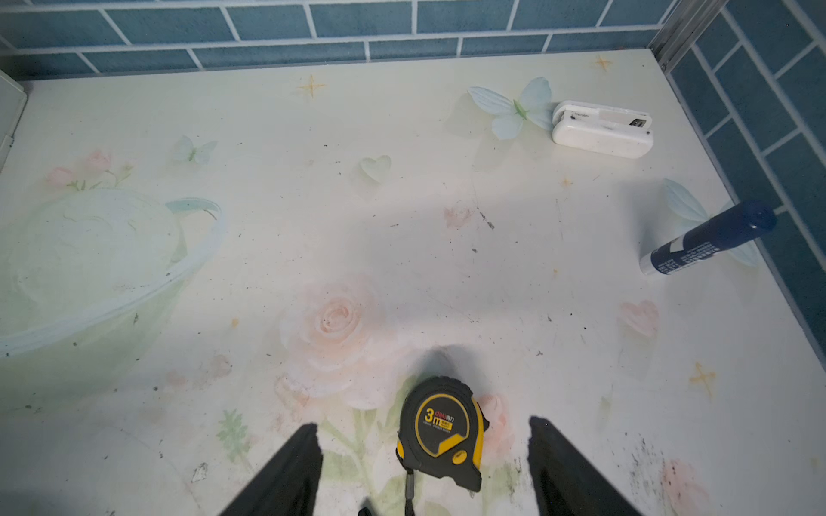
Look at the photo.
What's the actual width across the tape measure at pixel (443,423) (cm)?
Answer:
5.9 centimeters
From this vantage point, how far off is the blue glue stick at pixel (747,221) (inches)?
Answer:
8.1 inches
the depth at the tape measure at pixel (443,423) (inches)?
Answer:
8.1 inches
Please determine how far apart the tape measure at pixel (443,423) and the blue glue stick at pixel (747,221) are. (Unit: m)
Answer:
0.256 meters
